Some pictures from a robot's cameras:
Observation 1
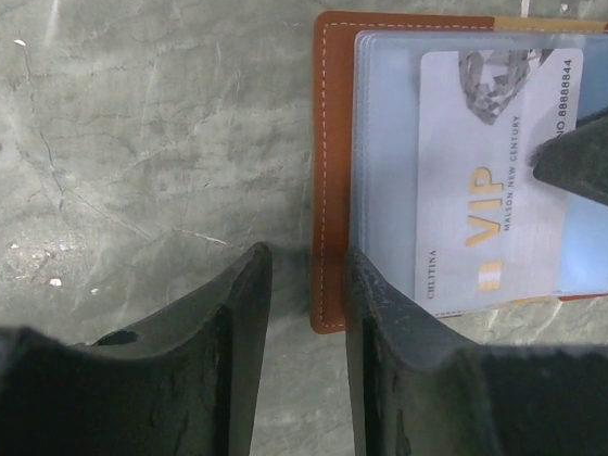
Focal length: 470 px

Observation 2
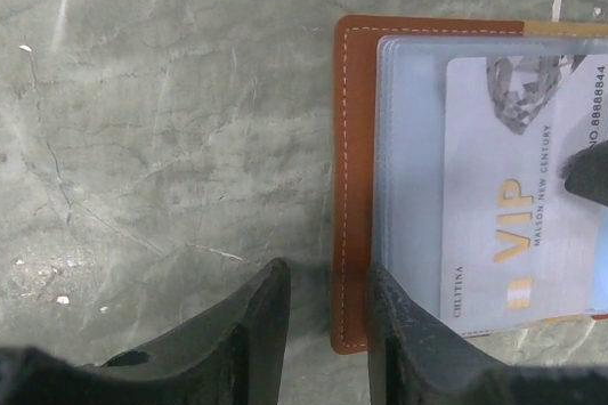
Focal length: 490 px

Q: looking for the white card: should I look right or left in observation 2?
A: Right.
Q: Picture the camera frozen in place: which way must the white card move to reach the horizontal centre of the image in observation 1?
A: Left.
